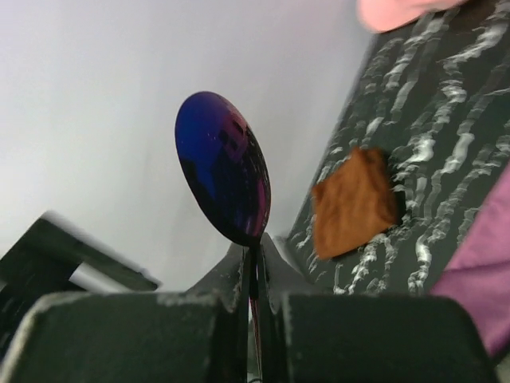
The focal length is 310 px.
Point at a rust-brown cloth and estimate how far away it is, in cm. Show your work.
Location: (355, 203)
Edges: (340, 166), (361, 245)
Apparent size = sqrt((361 - 340)**2 + (245 - 166)**2) = 82 px
Real size ~ 14.2 cm
Depth = focal length * real size / apparent size = 310 * 14.2 / 82 = 53.7 cm
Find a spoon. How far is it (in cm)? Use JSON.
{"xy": [221, 161], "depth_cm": 10.1}
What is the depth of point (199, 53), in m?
0.58
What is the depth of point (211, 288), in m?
0.08
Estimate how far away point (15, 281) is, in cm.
23.9
